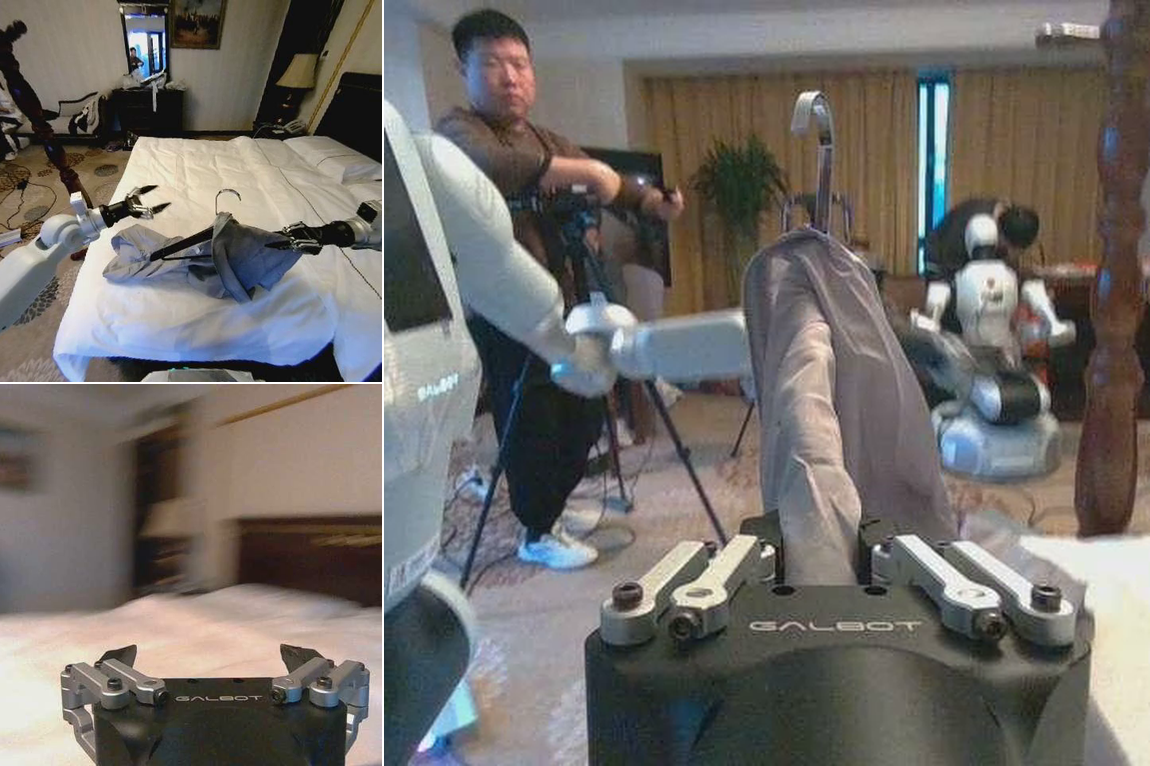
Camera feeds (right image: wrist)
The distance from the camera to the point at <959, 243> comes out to 9.7 ft.
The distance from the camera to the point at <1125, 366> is 3.3 ft.
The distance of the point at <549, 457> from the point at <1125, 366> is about 5.7 ft.
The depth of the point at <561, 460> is 7.0 ft.
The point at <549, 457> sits 6.9 ft from the camera.
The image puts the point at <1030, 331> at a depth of 9.4 ft.
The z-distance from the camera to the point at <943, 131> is 15.7 ft.
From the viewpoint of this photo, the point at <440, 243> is 1.5 ft away.
